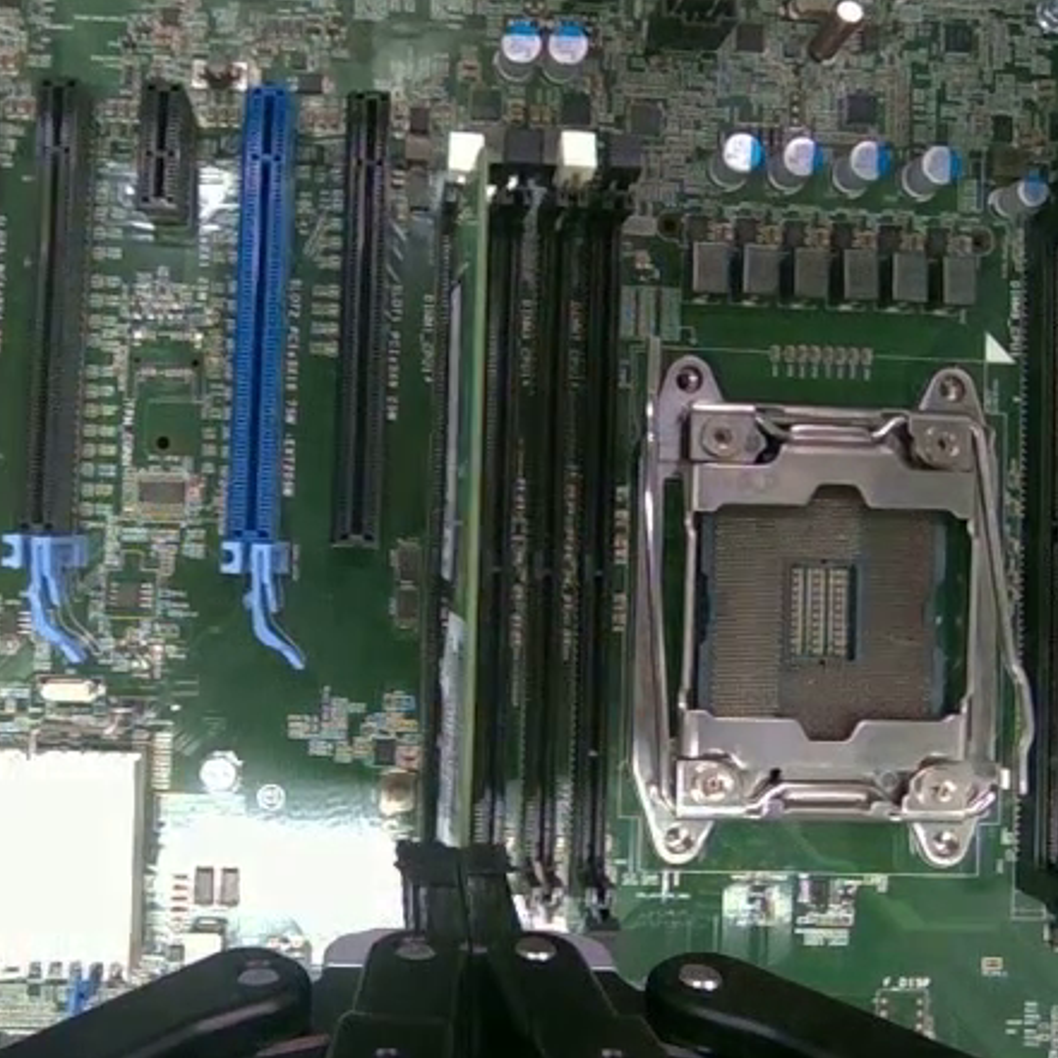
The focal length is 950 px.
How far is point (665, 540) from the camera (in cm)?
19.2
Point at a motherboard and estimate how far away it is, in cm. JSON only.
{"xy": [322, 401], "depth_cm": 19.2}
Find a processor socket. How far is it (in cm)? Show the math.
Position in the image: (828, 536)
Edge pixels: (829, 818), (833, 408)
Size in pixels = √((833 − 829)² + (818 − 408)²) = 410 px
Actual size ≈ 8.3 cm
Depth = focal length × actual size / size in pixels = 950 × 8.3 / 410 = 19.2 cm
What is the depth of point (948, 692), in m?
0.191
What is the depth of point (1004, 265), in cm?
19.7
